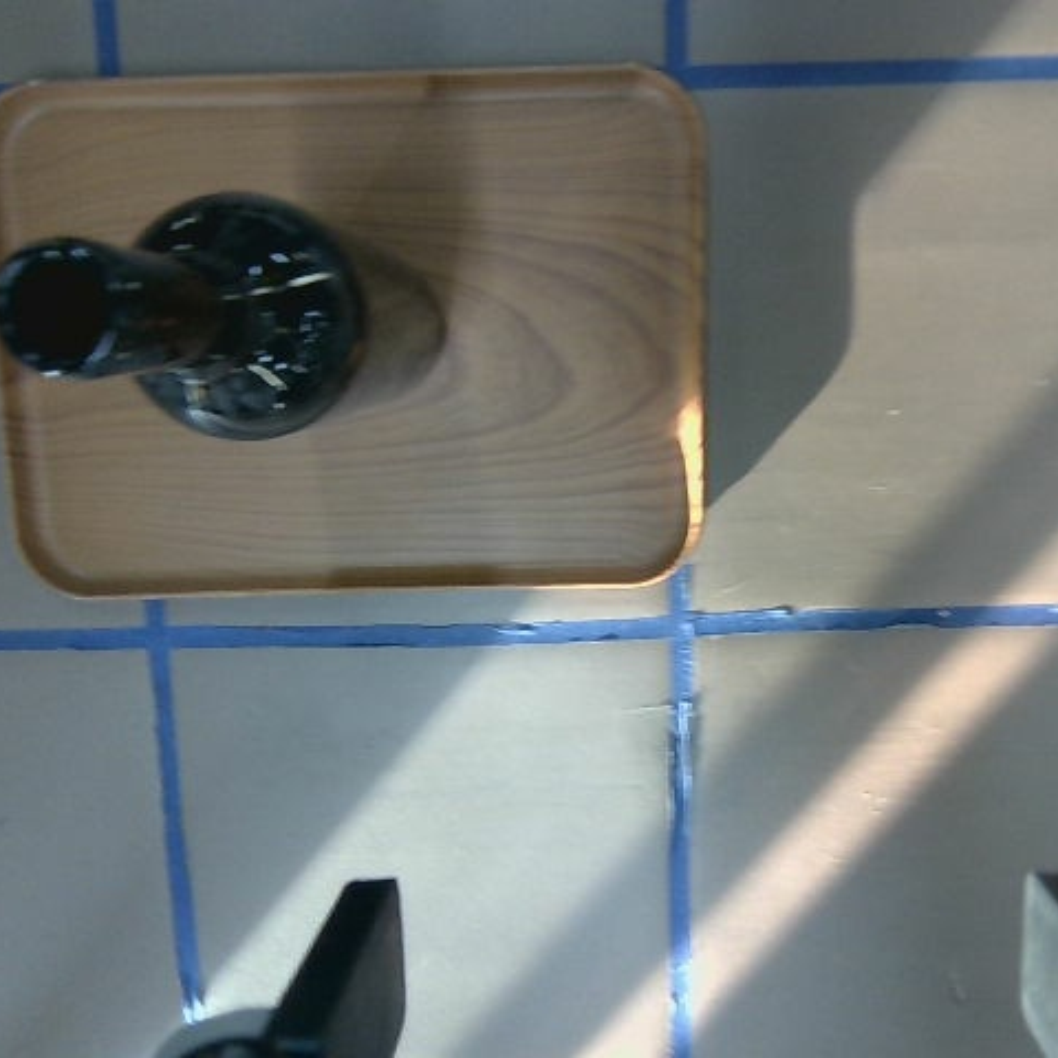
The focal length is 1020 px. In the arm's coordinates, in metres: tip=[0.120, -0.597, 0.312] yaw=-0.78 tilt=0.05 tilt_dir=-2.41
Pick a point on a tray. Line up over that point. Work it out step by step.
Tray: at (536, 457)
Spot straight below the gripper: (657, 553)
Offset right in the image ≈ -0.054 m
Offset up in the image ≈ 0.044 m
Image right, in the arm's axes = (cos(yaw), sin(yaw)) = (cos(-0.78), sin(-0.78)) = (0.711, -0.703)
Image up, in the arm's axes = (-sin(yaw), cos(yaw)) = (0.703, 0.711)
Move = offset right × image right + offset up × image up = -0.054 × (0.711, -0.703) + 0.044 × (0.703, 0.711) = (-0.007, 0.069) m
Goal = tip + move = (0.120, -0.597) + (-0.007, 0.069) = (0.113, -0.528) m
Distance to move = √((-0.007)² + 0.069²) = 0.069 m
Lined up to begin with (within 0.02 m)? 0.069 ≥ 0.02, so no
